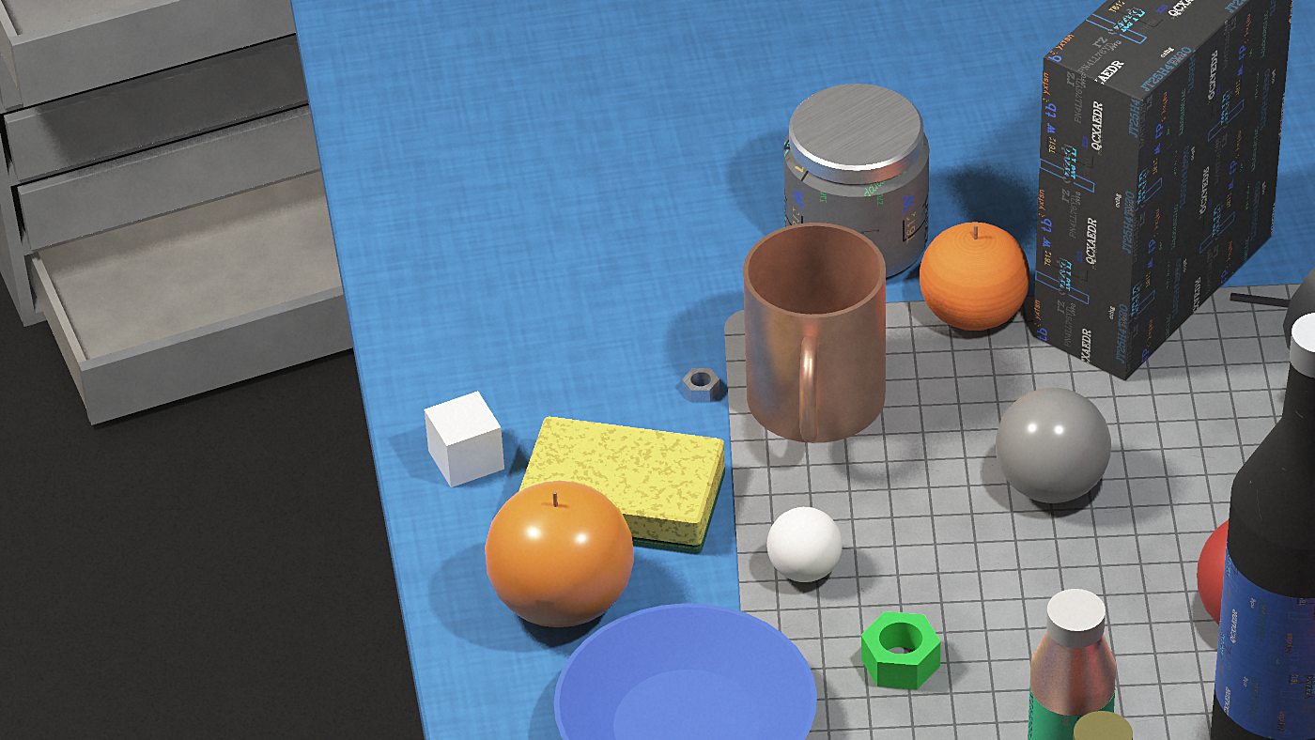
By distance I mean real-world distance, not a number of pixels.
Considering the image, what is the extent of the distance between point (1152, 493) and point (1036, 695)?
26.4 cm

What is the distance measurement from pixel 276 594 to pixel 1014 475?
1.31m

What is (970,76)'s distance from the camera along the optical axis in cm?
263.8

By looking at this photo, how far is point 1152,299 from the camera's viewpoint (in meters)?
2.40

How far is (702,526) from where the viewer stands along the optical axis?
2.32m

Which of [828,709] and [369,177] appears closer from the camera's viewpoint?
[828,709]

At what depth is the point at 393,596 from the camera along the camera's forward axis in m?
3.50

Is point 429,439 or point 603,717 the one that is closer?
point 603,717

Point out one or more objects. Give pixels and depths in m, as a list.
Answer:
- jar (860, 168): 2.430 m
- bottle (1070, 667): 2.098 m

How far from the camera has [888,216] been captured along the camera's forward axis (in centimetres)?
245.6

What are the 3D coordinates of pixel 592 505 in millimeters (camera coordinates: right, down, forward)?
(-36, 76, 2259)

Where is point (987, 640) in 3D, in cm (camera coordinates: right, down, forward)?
(18.5, 15.2, 227.0)

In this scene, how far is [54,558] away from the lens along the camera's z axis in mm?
3545

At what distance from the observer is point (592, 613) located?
7.424ft

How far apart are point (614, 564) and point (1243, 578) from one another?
0.36 metres

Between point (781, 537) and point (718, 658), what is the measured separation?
8.1cm

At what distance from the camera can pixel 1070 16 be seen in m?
2.68

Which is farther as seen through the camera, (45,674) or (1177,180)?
(45,674)
